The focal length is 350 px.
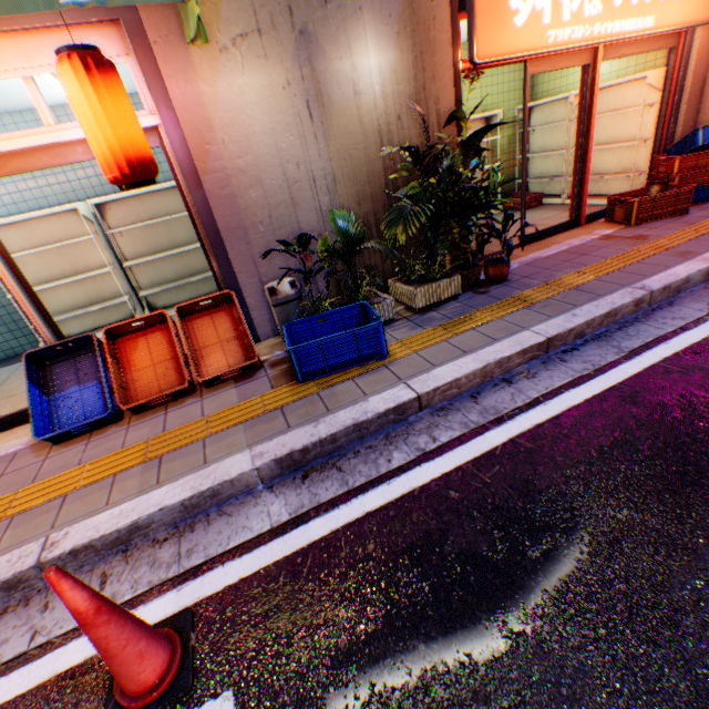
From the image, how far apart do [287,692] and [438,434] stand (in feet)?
5.70

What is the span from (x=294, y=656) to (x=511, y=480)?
1553 mm

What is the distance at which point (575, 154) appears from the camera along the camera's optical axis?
5625 millimetres

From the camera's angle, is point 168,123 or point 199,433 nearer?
point 199,433

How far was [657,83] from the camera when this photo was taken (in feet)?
18.8

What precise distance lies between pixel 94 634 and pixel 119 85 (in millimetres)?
3730

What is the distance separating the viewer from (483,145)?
7.86m

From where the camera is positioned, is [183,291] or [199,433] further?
[183,291]

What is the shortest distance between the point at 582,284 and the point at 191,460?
440cm

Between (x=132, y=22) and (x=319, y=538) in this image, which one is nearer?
(x=319, y=538)

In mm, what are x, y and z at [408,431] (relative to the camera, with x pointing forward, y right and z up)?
(2828, 429, -614)

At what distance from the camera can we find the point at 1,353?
6016 mm

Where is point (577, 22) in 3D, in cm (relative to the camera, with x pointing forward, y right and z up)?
(445, 280, 417)

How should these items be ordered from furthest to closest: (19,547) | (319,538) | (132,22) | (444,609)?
(132,22), (19,547), (319,538), (444,609)

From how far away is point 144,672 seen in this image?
1.62m

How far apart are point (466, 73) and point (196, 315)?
411 cm

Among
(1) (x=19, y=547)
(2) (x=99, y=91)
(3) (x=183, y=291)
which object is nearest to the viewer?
(1) (x=19, y=547)

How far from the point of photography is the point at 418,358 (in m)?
3.38

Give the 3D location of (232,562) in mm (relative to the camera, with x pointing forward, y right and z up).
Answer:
(2172, -750, -1273)

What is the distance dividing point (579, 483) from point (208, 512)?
96.7 inches

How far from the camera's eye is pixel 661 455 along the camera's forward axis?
87.0 inches

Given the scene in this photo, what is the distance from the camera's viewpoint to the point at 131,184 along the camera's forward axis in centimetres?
311

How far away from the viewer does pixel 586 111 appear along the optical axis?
525 cm
